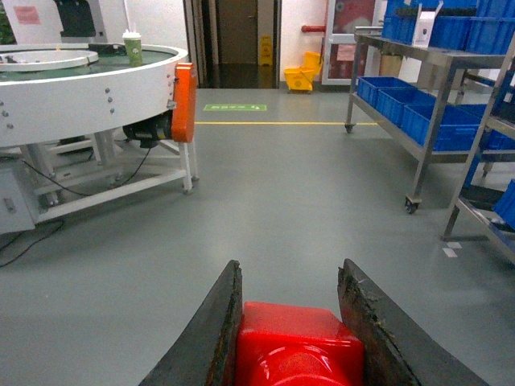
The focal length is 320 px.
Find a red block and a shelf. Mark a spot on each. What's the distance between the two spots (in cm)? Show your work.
Red block: pixel (298, 350), depth: about 7.4 cm
Shelf: pixel (437, 119), depth: about 168.0 cm
Offset in the image plane: about 101.8 cm
Depth offset = 168.0 - 7.4 = 160.6 cm
Straight-line distance = sqrt(offset in the image plane^2 + depth offset^2) = sqrt(101.8^2 + 160.6^2) = 190.1 cm
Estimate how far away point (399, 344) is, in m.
0.066
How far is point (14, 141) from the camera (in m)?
1.296
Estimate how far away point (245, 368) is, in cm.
7.7
